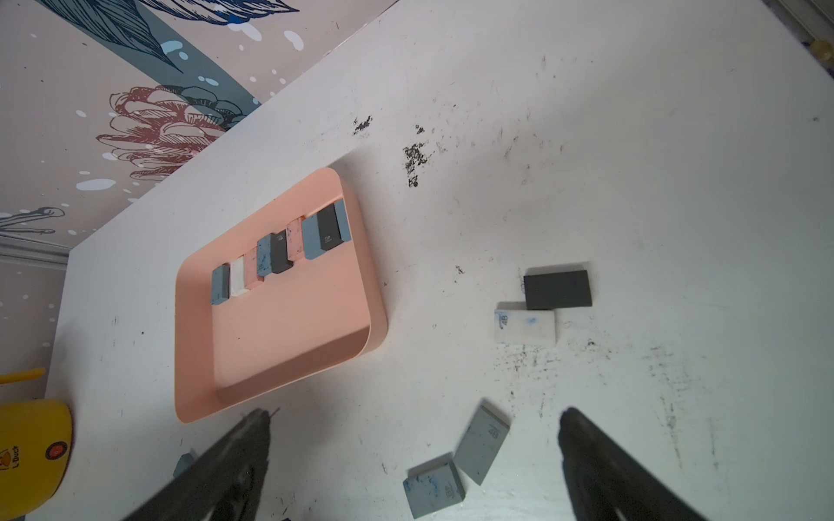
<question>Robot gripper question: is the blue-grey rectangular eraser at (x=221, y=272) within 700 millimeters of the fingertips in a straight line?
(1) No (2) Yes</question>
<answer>2</answer>
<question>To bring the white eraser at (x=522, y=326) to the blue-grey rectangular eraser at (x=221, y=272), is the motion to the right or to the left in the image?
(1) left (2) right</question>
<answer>1</answer>
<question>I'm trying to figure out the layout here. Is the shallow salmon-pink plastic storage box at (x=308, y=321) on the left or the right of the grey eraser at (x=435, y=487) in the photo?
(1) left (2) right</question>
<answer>1</answer>
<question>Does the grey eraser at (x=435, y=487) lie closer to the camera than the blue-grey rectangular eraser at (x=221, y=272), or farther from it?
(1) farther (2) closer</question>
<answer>2</answer>
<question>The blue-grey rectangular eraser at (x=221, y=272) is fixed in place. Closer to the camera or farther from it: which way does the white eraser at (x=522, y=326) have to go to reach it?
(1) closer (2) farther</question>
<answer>2</answer>
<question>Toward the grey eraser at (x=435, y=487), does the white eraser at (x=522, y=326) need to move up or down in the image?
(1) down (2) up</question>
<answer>1</answer>
